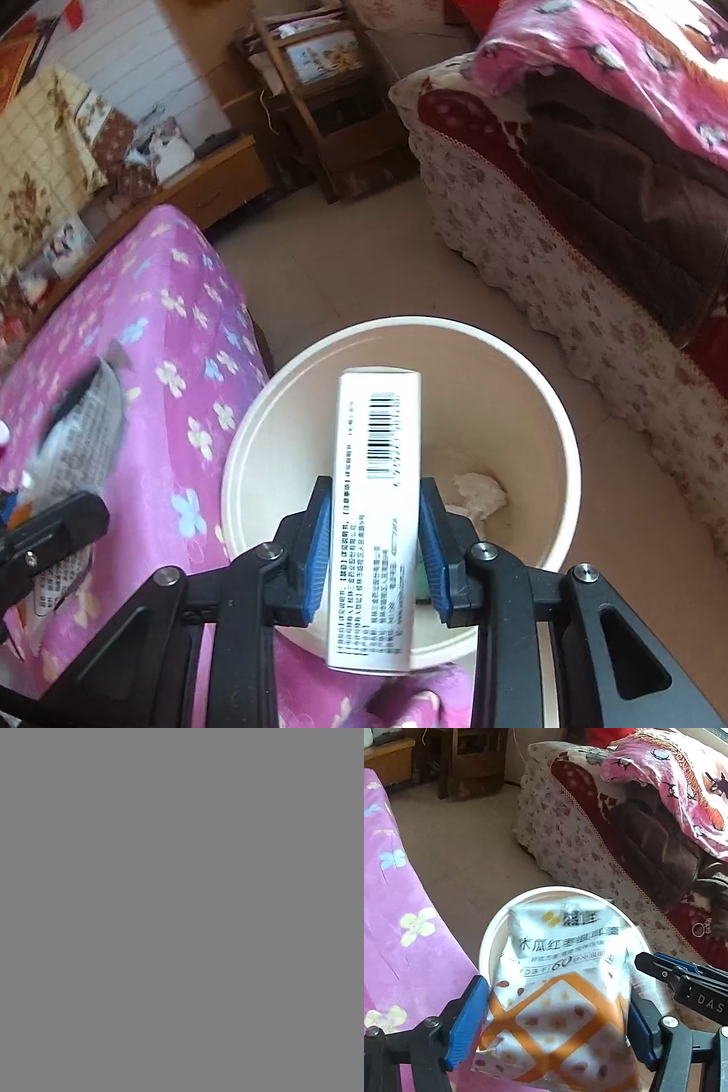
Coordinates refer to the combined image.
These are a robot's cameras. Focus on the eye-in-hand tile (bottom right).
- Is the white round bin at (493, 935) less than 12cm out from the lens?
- nope
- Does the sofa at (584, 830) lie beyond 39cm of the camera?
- yep
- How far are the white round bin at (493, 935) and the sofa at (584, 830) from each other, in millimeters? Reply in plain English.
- The straight-line distance between the white round bin at (493, 935) and the sofa at (584, 830) is 461mm.
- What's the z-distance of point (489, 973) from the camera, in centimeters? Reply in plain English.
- The camera sees point (489, 973) at a depth of 23.5cm.
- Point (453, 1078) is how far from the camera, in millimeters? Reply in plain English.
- The estimated depth of point (453, 1078) from the camera is 100mm.
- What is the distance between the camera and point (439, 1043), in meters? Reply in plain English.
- The distance between the lens and point (439, 1043) is 0.062m.
